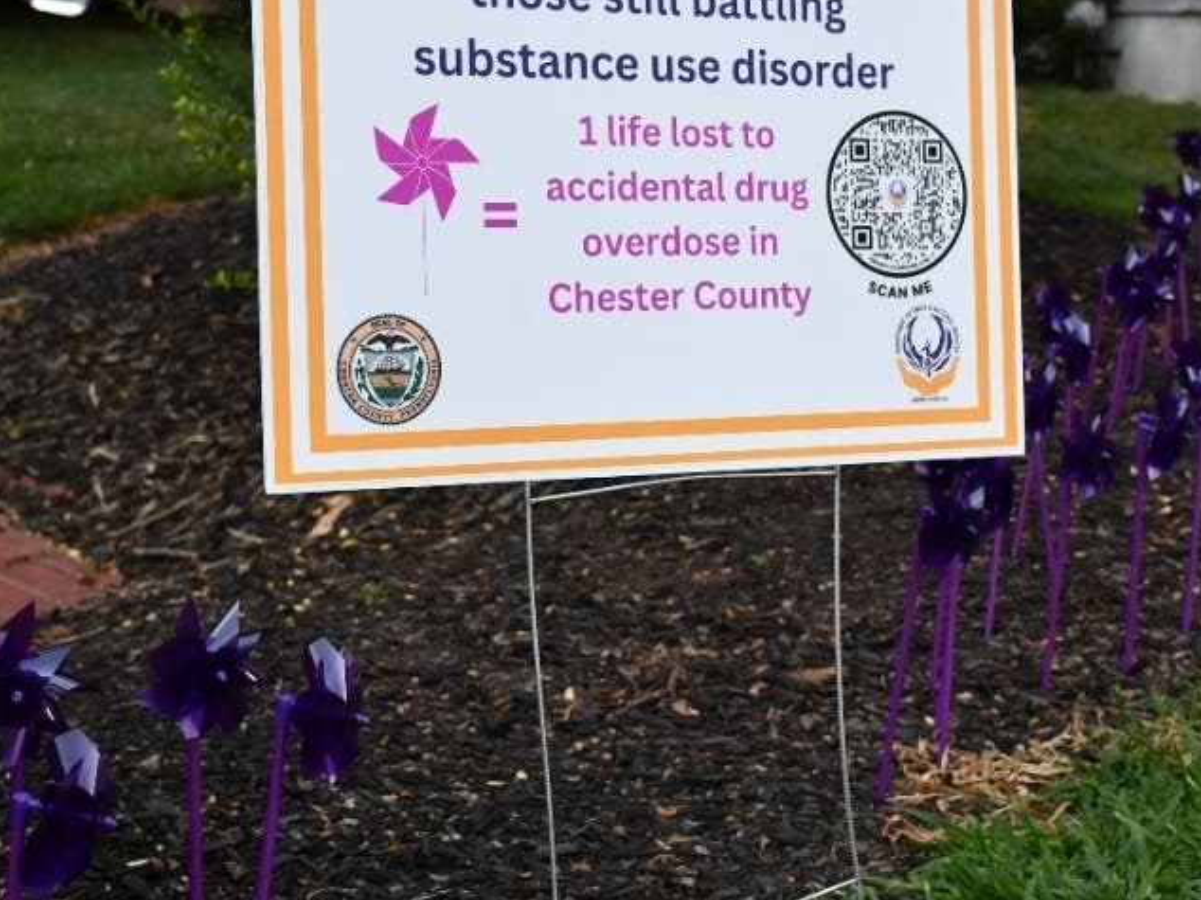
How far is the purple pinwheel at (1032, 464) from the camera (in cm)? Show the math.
Endpoints: (1032, 358), (1012, 556)
Real size ≈ 38.3 cm
Size in pixels = √((1032 − 1012)² + (556 − 358)²) = 199 px
Focal length ≈ 1930 px
Distance = focal length × real size / size in pixels = 1930 × 38.3 / 199 = 371.5 cm
